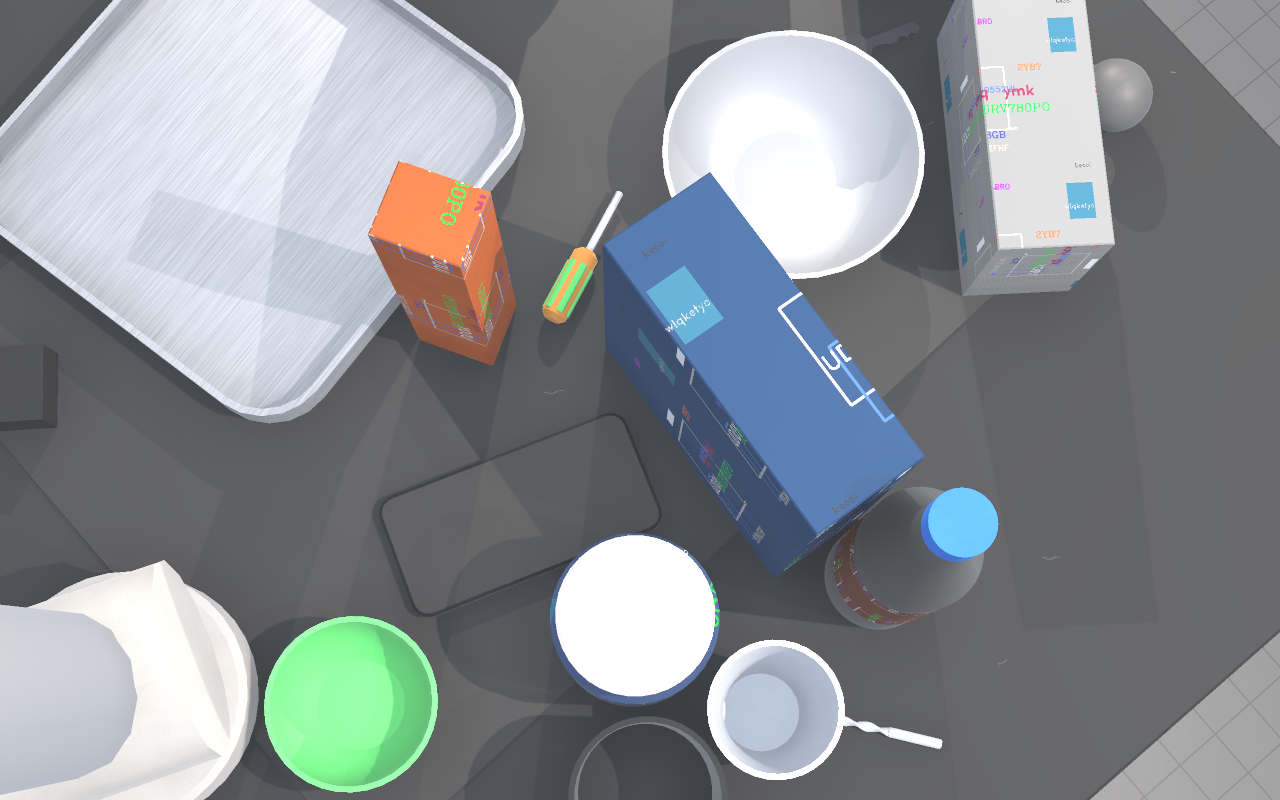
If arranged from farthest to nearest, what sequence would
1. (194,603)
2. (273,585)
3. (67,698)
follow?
(273,585)
(194,603)
(67,698)

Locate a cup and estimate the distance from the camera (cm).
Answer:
(776, 709), 88.7 cm

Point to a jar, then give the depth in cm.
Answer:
(634, 619), 80.0 cm

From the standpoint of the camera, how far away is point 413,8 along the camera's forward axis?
95.1 cm

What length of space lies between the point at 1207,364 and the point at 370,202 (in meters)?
0.501

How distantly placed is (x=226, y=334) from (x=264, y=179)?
96mm

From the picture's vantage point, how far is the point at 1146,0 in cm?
163.7

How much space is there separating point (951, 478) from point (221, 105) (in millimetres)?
485

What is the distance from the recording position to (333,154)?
0.950m

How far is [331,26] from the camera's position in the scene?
0.967 meters

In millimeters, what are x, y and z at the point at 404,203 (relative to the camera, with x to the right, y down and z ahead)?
(-109, -91, 739)

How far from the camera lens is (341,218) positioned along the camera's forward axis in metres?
0.942

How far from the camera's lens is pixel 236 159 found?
0.949 m

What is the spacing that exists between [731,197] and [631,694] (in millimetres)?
313

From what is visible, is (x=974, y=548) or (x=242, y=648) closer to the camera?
(x=974, y=548)

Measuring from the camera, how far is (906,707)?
0.892 meters

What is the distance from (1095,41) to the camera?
3.205 feet

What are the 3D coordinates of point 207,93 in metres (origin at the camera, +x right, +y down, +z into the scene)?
(-0.259, -0.184, 0.957)

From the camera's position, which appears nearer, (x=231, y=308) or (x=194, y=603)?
(x=194, y=603)
